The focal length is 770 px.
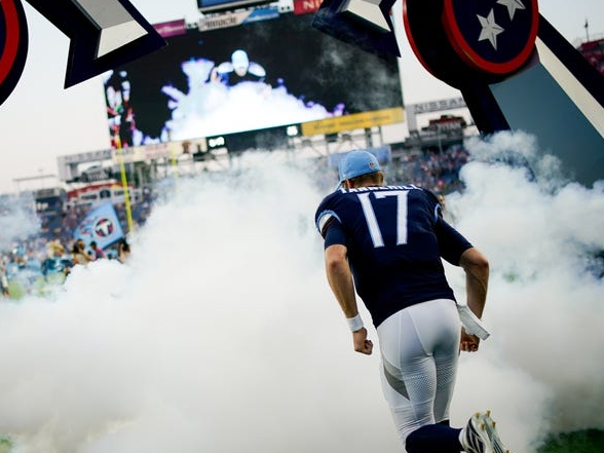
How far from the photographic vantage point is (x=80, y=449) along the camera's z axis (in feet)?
16.1

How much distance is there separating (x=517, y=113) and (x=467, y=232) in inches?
39.6

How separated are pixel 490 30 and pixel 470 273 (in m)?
2.75

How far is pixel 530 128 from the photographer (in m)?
6.25

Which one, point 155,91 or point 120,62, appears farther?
point 155,91

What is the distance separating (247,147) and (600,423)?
28.0 metres

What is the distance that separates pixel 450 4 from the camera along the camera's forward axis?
5.62m

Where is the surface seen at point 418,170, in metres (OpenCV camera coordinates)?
(6.19, -3.01, 43.09)

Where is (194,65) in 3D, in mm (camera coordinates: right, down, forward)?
(-4284, -6399, 30796)

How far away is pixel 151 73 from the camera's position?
30.8 meters

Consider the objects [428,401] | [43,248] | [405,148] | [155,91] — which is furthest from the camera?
[405,148]

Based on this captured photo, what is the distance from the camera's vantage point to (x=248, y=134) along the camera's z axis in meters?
32.2

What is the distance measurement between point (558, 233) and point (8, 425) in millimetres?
4211

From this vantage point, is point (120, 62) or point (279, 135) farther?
point (279, 135)

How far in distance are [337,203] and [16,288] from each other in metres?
10.3

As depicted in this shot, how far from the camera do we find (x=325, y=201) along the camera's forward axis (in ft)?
12.3

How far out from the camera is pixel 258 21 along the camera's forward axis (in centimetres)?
3124

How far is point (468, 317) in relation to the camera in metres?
3.69

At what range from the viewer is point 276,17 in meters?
31.7

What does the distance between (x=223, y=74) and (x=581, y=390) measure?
2722 centimetres

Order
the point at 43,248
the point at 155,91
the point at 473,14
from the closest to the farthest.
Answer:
the point at 473,14
the point at 43,248
the point at 155,91

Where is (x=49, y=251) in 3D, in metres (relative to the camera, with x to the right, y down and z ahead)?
(-5.12, 0.49, 15.26)

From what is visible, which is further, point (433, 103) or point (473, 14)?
point (433, 103)
